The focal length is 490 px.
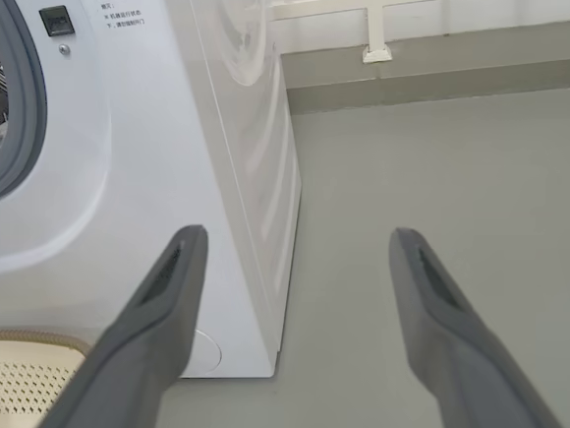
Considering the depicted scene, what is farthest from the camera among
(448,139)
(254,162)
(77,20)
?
(448,139)

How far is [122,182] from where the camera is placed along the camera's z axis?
1.367 ft

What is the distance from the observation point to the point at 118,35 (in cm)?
33.5

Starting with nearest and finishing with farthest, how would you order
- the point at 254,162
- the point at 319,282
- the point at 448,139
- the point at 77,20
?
the point at 77,20
the point at 254,162
the point at 319,282
the point at 448,139

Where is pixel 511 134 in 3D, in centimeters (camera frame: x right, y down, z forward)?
(45.7, -16.0, 94.9)

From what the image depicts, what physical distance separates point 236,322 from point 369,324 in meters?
0.204

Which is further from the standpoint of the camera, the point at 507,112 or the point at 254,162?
the point at 507,112

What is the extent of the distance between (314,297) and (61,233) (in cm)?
35.5

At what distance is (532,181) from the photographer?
0.816 meters

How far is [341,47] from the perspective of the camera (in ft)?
3.943

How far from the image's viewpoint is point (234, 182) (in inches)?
18.06

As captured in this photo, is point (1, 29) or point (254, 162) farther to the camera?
point (254, 162)

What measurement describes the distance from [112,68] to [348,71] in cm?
84.9

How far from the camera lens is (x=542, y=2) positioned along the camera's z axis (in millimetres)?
1130

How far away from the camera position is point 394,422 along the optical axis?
53.5 centimetres

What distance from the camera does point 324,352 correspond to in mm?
620

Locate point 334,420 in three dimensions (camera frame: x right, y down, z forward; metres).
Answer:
(0.054, 0.225, 0.548)

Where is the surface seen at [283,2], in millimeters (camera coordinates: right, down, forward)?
(-4, -497, 1079)

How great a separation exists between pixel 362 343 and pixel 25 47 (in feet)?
1.622

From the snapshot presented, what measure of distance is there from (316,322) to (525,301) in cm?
27.1

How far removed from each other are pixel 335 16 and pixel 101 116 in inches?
35.26

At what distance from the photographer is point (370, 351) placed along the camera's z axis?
1.994 ft

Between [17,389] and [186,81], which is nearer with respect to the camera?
[186,81]
